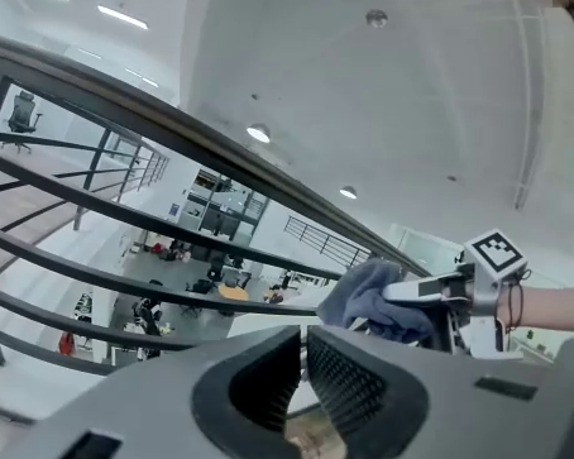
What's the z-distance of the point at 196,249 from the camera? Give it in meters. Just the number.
8.994
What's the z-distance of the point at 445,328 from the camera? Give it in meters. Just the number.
0.189
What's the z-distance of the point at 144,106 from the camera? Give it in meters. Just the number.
0.336
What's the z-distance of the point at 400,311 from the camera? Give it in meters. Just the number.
0.207
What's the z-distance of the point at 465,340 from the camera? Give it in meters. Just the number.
0.148
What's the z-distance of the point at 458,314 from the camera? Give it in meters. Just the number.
0.181
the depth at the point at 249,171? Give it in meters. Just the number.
0.511
